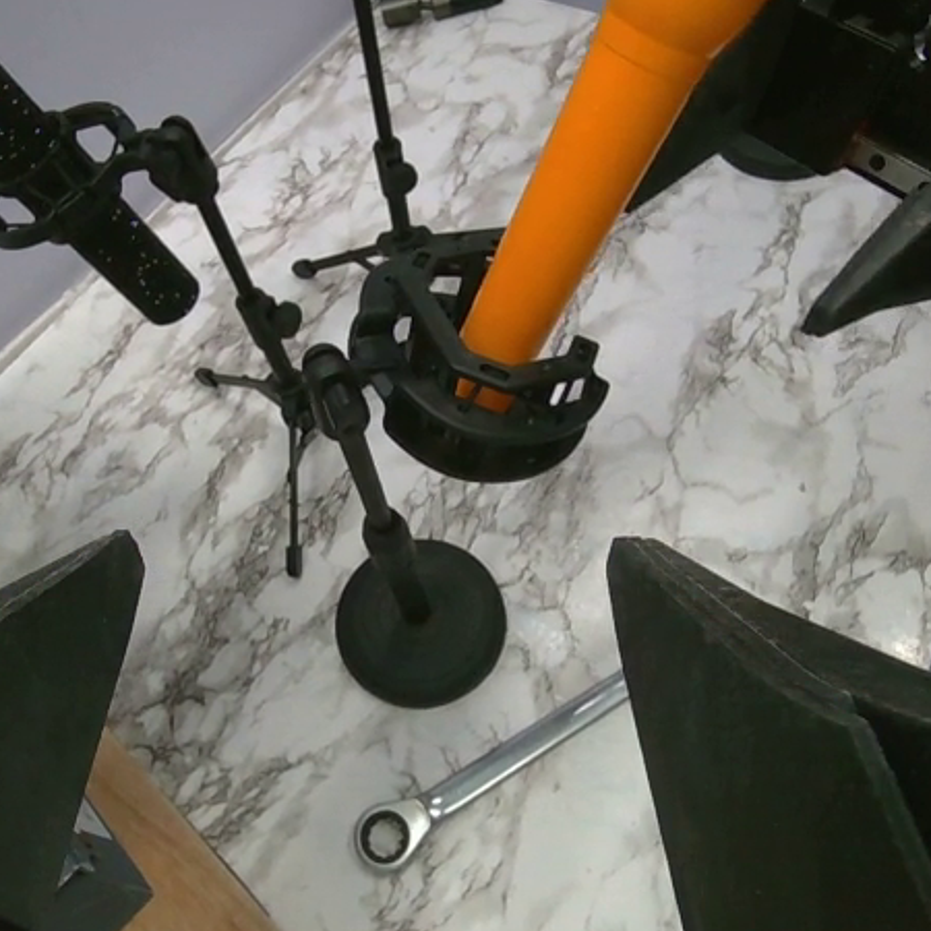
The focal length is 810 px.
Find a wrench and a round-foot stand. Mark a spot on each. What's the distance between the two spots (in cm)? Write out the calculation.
Wrench: at (392, 832), depth ≈ 46.7 cm
Round-foot stand: at (437, 661), depth ≈ 50.1 cm
Gap in the image plane ≈ 9.5 cm
Depth gap = 50.1 − 46.7 = 3.4 cm
Distance = √(gap in the image plane² + depth gap²) = √(9.5² + 3.4²) = 10.1 cm
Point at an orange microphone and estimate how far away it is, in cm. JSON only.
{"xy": [677, 5], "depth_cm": 22.2}
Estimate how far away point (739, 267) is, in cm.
63.7
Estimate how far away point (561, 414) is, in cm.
29.7
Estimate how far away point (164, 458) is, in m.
0.622
